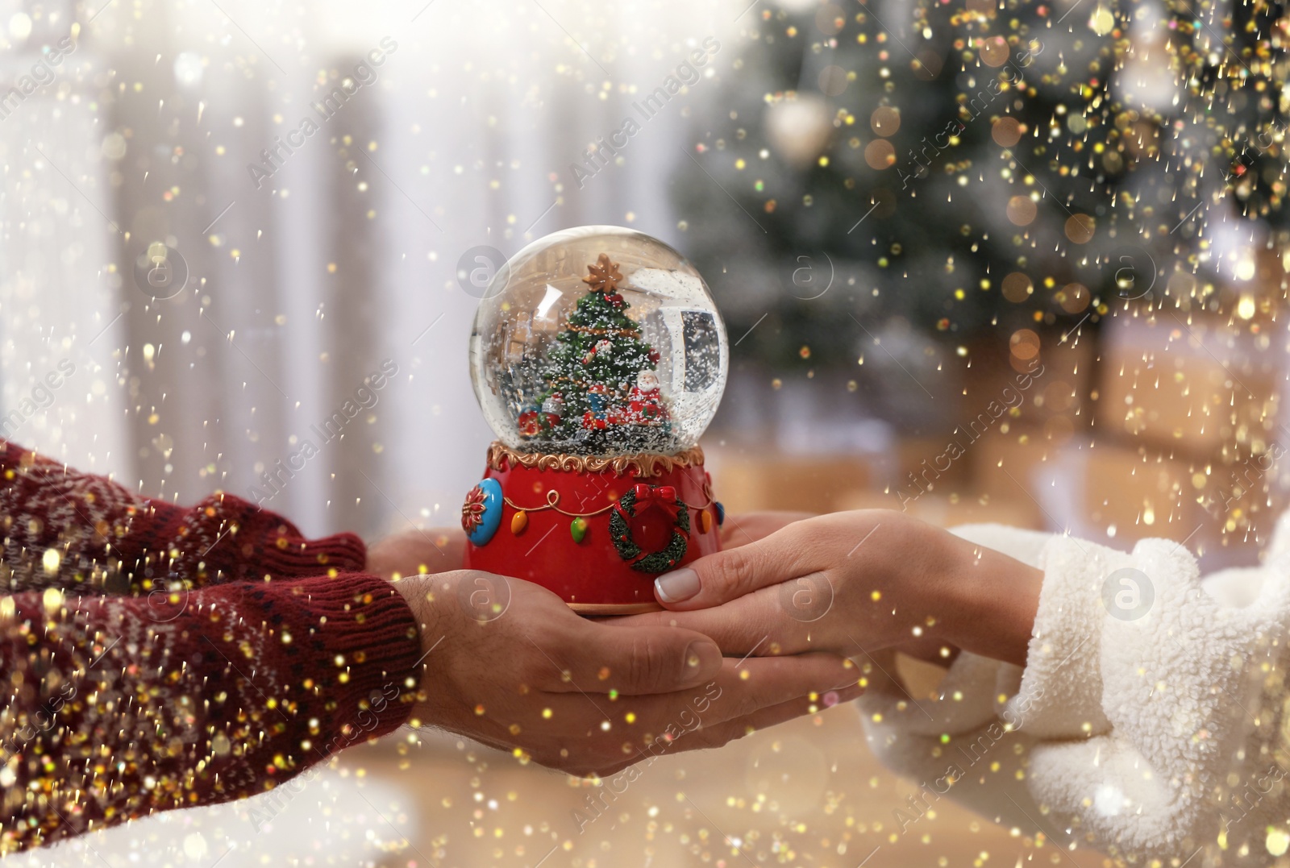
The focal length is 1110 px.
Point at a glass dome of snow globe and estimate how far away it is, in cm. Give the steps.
Location: (597, 347)
Edges: (471, 342), (726, 352)
Span in the image = √((726 - 471)² + (352 - 342)²) = 255 px
Real span ≈ 10.0 cm
Distance = focal length × real span / span in the image = 1110 × 10.0 / 255 = 43.5 cm
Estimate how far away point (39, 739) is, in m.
0.348
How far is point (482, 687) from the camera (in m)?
0.398
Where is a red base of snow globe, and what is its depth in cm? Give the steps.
Location: (591, 522)
Edges: (462, 522), (720, 522)
Span in the image = 720 - 462 = 258 px
Real span ≈ 9.9 cm
Distance = focal length × real span / span in the image = 1110 × 9.9 / 258 = 42.6 cm
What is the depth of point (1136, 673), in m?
0.397
